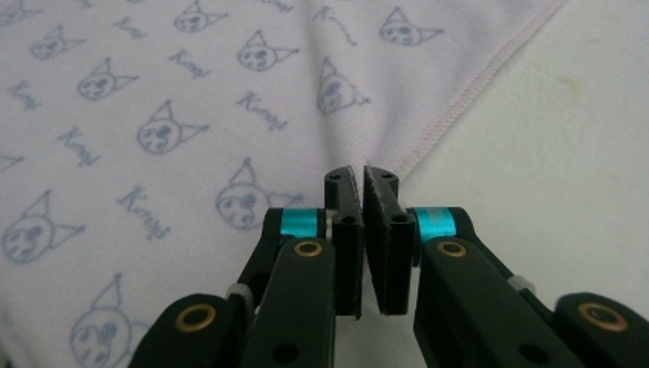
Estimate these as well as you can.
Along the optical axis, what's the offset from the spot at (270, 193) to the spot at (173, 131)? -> 2.6 cm
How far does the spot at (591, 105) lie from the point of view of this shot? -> 13.3 cm
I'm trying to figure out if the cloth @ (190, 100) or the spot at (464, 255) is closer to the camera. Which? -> The spot at (464, 255)
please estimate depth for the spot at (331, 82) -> 14.7 cm
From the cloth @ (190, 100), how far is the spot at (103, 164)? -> 4.3 cm
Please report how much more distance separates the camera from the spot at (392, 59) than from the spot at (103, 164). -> 3.3 cm
